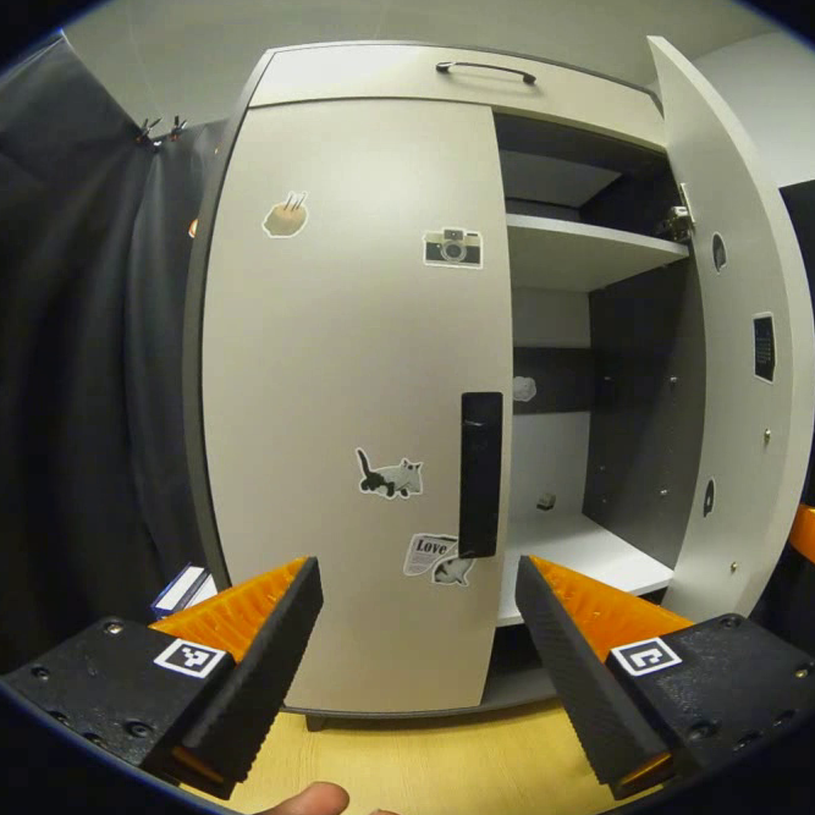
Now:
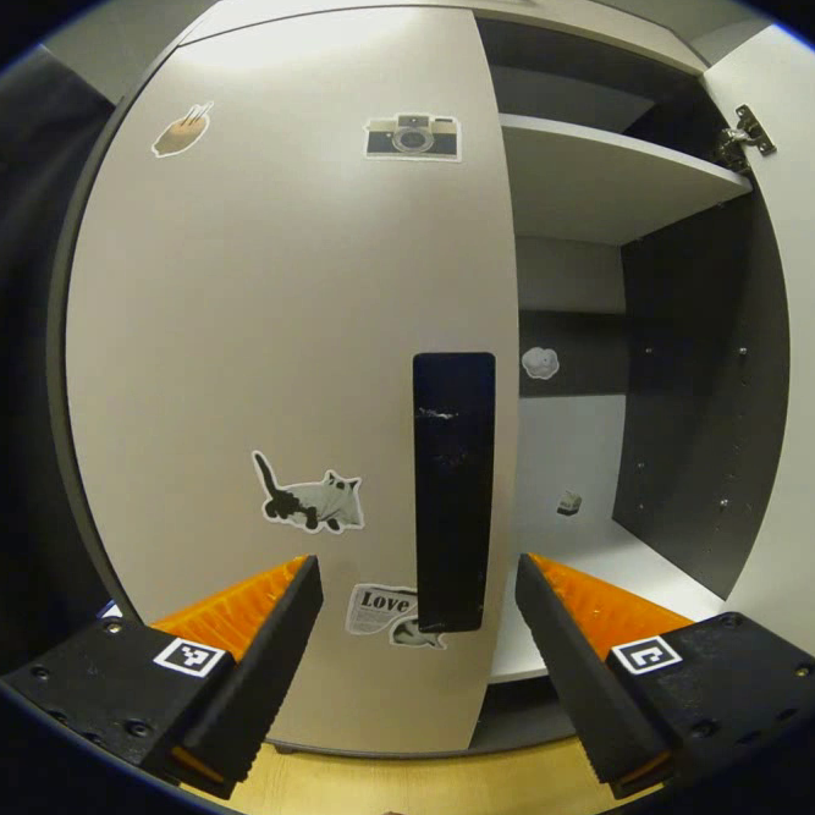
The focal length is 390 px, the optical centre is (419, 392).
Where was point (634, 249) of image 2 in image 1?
[599, 296]
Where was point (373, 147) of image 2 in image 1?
[429, 255]
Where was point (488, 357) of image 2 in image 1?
[499, 395]
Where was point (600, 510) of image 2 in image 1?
[572, 505]
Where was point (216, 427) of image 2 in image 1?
[329, 432]
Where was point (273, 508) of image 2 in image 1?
[366, 484]
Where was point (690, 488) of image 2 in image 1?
[640, 482]
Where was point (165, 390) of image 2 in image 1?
[291, 409]
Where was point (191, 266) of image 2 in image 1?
[310, 328]
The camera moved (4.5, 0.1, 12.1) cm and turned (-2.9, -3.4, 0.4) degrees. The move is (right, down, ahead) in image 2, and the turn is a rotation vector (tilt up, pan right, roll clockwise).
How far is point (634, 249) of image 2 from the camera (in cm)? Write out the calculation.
Same point in image 1: (599, 296)
Lens distortion: too large to triangulate
Depth ≈ 40.8 cm
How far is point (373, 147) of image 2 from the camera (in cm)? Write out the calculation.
Same point in image 1: (429, 255)
Lens distortion: too large to triangulate
Depth ≈ 15.2 cm
